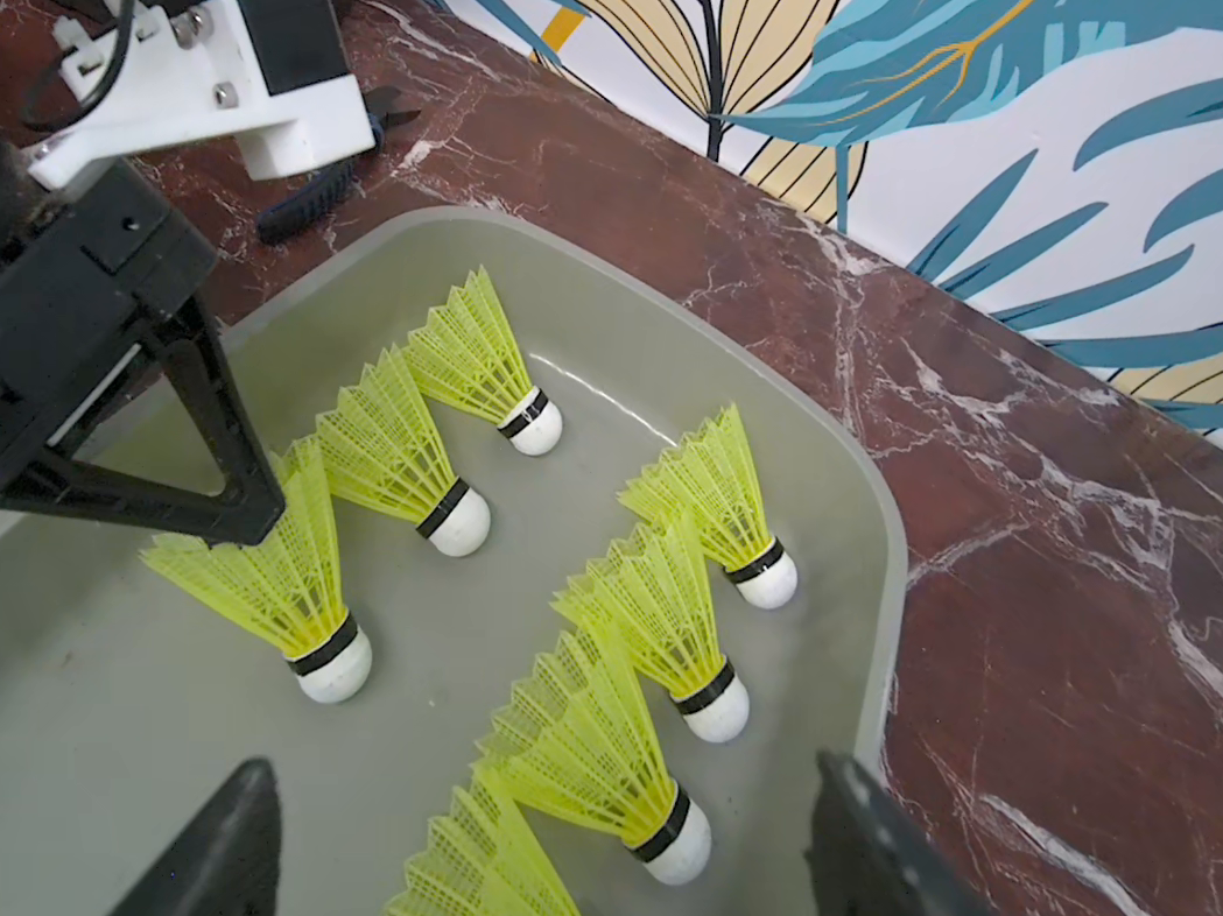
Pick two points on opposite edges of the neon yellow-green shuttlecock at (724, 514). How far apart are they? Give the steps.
True size ≈ 7.9 cm
Edges: (673, 447), (789, 598)
Apparent size = √((789 - 673)² + (598 - 447)²) = 190 px
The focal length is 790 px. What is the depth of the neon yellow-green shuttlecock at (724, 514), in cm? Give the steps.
Depth = focal length · true size / apparent size = 790 · 7.9 / 190 = 32.8 cm
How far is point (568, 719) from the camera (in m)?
0.24
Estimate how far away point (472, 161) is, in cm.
50.3
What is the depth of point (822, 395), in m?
0.45
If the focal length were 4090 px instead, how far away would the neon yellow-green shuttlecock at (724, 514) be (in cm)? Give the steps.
Depth = focal length · true size / apparent size = 4090 · 7.9 / 190 = 170.1 cm
